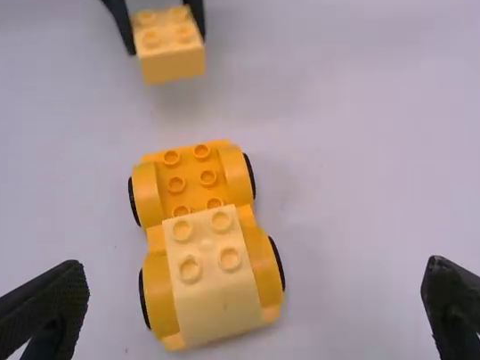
Along where the gripper points, the separation between its tips and the yellow block seen at (215, 292) is 27 millimetres.
The arm's lateral step to align the jaws with the yellow block seen at (215, 292) is 14 millimetres left.
As shown by the wrist cam, the gripper reaches the yellow block seen at (215, 292) in aim by moving down.
